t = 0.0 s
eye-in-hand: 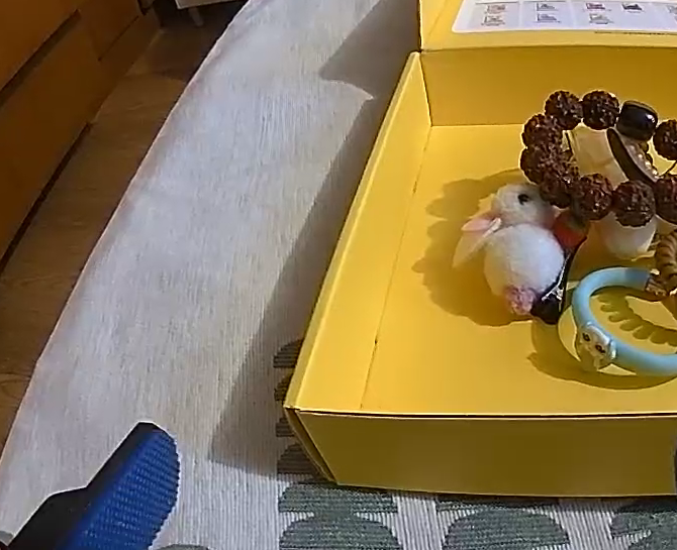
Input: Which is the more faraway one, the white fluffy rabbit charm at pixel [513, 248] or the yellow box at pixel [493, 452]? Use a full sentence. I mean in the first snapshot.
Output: Out of the white fluffy rabbit charm at pixel [513, 248] and the yellow box at pixel [493, 452], the one further from the camera is the white fluffy rabbit charm.
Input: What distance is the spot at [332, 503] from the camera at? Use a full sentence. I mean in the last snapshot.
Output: The depth of the spot at [332, 503] is 9.1 inches.
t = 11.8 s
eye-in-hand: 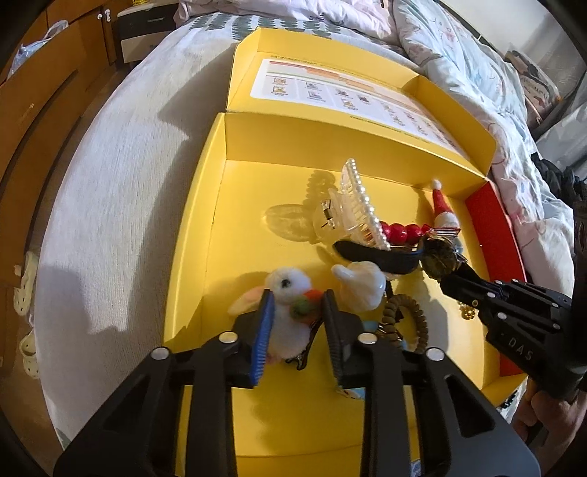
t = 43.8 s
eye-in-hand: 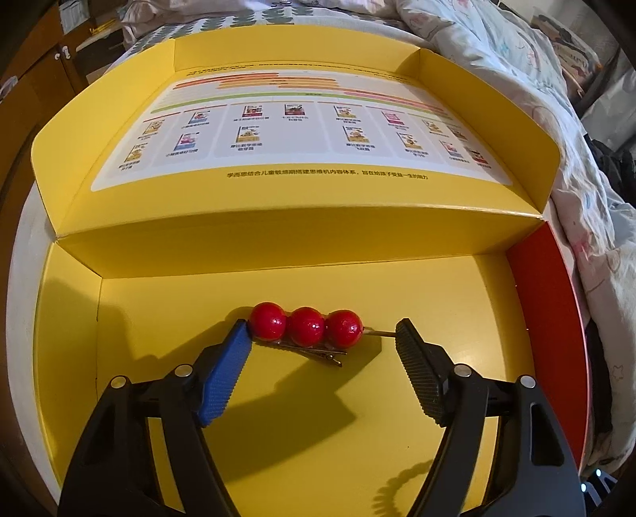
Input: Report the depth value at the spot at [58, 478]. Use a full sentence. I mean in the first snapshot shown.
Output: The distance between the lens and the spot at [58, 478] is 10.7 inches.
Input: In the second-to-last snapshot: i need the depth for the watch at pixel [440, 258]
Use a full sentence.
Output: From where the picture was taken, the watch at pixel [440, 258] is about 6.1 inches away.
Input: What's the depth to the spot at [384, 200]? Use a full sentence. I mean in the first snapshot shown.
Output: In camera coordinates, the spot at [384, 200] has a depth of 11.5 inches.
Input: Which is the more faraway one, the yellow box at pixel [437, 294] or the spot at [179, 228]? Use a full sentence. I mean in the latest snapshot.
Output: Given the yellow box at pixel [437, 294] and the spot at [179, 228], the farther one from the lens is the yellow box at pixel [437, 294].
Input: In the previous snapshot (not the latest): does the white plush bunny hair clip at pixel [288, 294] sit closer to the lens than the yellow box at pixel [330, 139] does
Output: Yes
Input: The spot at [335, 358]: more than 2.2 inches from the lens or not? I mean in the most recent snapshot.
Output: Yes
